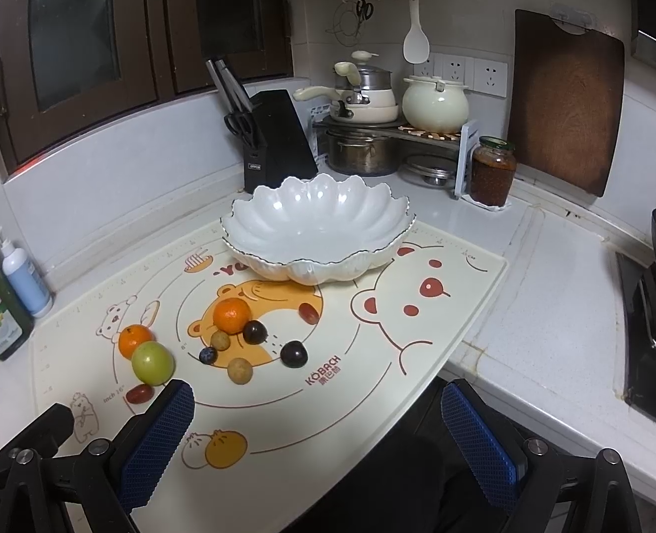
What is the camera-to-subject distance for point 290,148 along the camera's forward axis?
0.649 m

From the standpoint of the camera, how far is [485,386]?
28.4cm

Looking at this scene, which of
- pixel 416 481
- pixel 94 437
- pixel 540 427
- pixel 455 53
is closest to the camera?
pixel 94 437

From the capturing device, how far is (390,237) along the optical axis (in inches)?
18.04

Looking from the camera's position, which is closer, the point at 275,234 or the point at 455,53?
the point at 275,234

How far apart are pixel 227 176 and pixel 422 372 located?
601 mm

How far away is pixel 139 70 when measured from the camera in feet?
1.527

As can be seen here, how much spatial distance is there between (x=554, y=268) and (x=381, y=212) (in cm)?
32.9

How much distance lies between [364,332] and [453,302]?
0.431 ft

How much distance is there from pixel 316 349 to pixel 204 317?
157 mm

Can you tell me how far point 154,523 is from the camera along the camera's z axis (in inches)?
6.43

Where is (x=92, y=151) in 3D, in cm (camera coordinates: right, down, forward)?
(-43.7, -22.9, 42.3)

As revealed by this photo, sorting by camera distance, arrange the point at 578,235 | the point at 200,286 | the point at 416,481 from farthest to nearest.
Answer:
1. the point at 578,235
2. the point at 200,286
3. the point at 416,481

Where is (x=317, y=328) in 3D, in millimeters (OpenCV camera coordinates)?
(-13, 72, 354)

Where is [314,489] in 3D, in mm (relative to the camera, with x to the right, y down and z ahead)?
(-10, 183, 204)

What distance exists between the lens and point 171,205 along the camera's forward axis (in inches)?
23.42

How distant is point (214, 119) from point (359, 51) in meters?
0.387

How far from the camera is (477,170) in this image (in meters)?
0.588

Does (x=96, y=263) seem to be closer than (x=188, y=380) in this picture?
No

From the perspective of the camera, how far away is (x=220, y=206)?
0.646 meters

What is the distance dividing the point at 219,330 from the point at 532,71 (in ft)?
2.605

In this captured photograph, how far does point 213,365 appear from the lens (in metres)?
0.312
